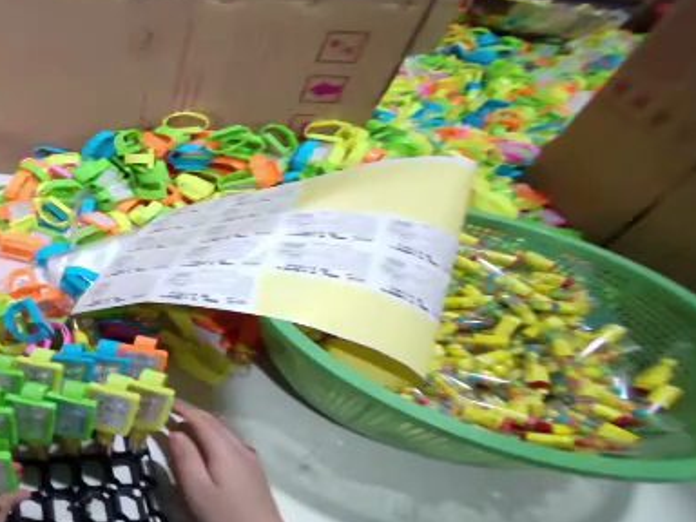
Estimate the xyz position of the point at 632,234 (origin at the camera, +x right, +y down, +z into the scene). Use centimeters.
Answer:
(27.4, -3.5, 86.9)

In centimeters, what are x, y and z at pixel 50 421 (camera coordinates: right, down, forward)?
(-17.2, 13.9, 33.0)

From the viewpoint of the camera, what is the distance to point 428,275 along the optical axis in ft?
1.85

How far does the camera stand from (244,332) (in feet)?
1.86

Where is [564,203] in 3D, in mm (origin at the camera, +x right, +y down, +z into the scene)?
(246, -98, 989)

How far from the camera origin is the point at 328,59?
75.8cm

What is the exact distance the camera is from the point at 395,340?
1.672 feet

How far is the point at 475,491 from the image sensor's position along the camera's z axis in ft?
1.84

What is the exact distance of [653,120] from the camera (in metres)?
0.89

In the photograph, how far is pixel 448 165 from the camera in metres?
0.70

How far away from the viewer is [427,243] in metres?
0.58

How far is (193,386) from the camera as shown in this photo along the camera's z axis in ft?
1.69
